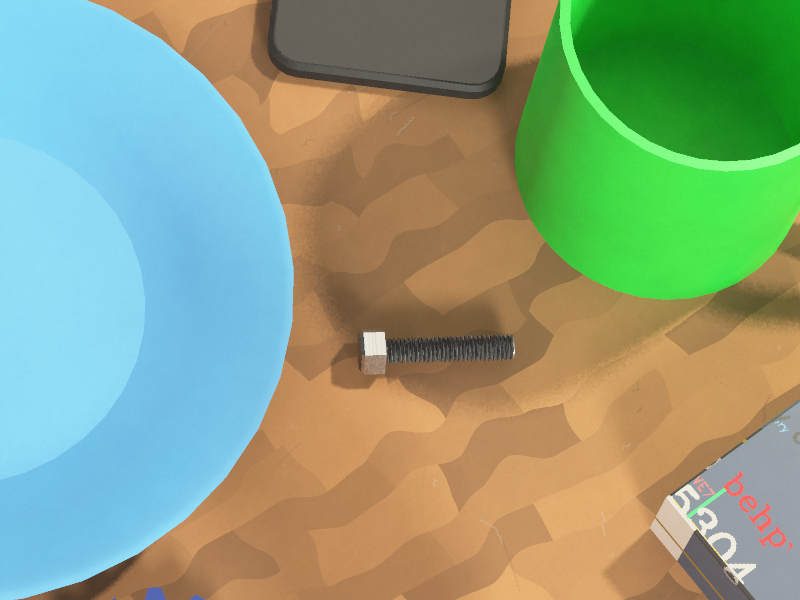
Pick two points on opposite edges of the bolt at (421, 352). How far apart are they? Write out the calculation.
True size ≈ 4.7 cm
Endpoints: (357, 352), (514, 352)
Size in pixels = 514 − 357 = 157 px
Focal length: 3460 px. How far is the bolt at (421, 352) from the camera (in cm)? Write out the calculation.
Depth = focal length × true size / size in pixels = 3460 × 4.7 / 157 = 103.6 cm
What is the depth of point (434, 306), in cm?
103.3
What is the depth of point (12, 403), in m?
1.003
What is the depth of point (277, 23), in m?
1.054
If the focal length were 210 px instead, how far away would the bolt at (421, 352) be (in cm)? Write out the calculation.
Depth = focal length × true size / size in pixels = 210 × 4.7 / 157 = 6.3 cm
